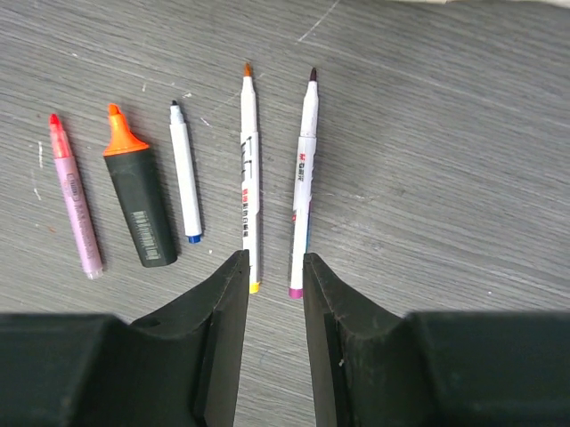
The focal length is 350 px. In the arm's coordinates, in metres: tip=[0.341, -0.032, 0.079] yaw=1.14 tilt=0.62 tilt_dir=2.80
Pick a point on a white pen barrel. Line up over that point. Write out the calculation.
White pen barrel: at (179, 131)
Spot straight below the gripper: (284, 218)
Gap right in the picture ≈ -0.060 m
Gap up in the picture ≈ 0.053 m
Picture right, in the arm's axes = (cos(yaw), sin(yaw)) = (cos(1.14), sin(1.14)) = (0.418, 0.909)
Picture up, in the arm's axes = (-sin(yaw), cos(yaw)) = (-0.909, 0.418)
Move = gap right × picture right + gap up × picture up = -0.060 × (0.418, 0.909) + 0.053 × (-0.909, 0.418) = (-0.073, -0.032) m
Goal = tip + move = (0.341, -0.032) + (-0.073, -0.032) = (0.268, -0.064) m
Length of the move = √((-0.073)² + (-0.032)²) = 0.080 m
Already lined up (within 0.02 m)? 0.080 ≥ 0.02, so no
